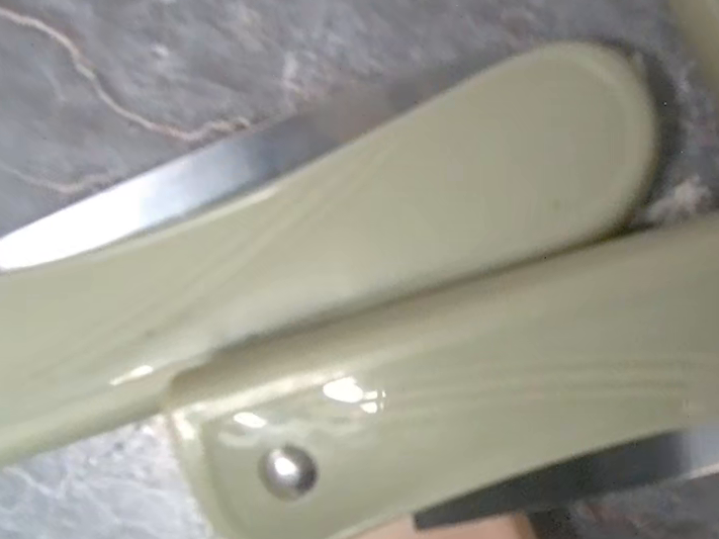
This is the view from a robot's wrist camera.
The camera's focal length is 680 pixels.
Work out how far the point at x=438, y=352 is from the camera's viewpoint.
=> About 3 in.
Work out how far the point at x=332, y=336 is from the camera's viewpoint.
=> About 3 in.
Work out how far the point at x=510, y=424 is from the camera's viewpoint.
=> About 3 in.
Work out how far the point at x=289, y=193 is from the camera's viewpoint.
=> About 3 in.
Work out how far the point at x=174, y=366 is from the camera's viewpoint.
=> About 3 in.
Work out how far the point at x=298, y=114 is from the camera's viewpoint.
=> About 4 in.
